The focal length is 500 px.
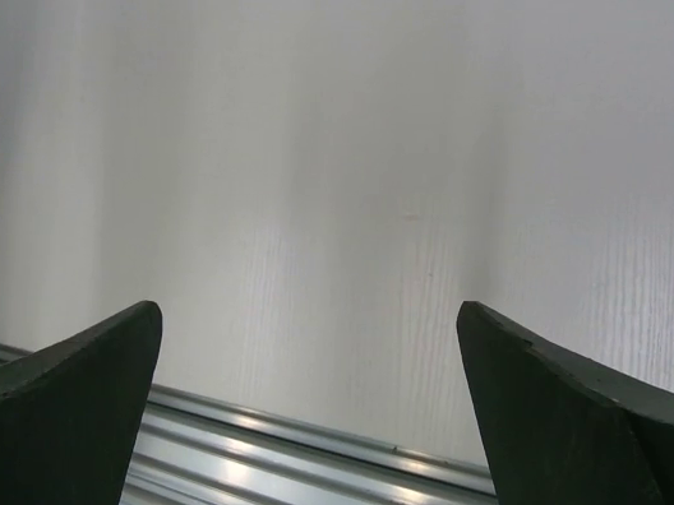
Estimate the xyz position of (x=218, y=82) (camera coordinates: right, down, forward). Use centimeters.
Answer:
(-10.6, -15.3, 44.1)

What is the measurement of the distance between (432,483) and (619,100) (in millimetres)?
295

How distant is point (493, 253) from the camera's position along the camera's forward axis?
355 millimetres

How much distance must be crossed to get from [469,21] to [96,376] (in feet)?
1.164

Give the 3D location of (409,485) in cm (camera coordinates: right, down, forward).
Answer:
(5.3, 17.3, 37.6)

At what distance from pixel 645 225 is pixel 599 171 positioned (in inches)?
1.73

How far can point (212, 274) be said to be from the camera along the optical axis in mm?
442

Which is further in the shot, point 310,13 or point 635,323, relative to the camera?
point 310,13

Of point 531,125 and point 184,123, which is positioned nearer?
point 531,125

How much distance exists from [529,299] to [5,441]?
1.071ft

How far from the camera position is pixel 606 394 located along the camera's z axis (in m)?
0.083

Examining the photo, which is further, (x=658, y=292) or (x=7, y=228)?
(x=7, y=228)

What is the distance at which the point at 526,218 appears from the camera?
0.346 meters

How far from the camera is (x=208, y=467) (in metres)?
0.443

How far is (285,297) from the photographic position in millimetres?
415

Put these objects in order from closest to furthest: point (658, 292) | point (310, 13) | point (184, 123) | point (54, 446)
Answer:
1. point (54, 446)
2. point (658, 292)
3. point (310, 13)
4. point (184, 123)

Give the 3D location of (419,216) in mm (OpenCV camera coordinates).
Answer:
(61, -27, 374)

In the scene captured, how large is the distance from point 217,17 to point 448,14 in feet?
0.686

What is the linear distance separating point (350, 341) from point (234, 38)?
282 millimetres

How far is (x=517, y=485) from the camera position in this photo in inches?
4.28

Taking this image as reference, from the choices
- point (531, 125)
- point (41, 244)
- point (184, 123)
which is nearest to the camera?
point (531, 125)

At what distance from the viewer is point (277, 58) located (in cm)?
41.9

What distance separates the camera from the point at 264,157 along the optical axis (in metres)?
0.423
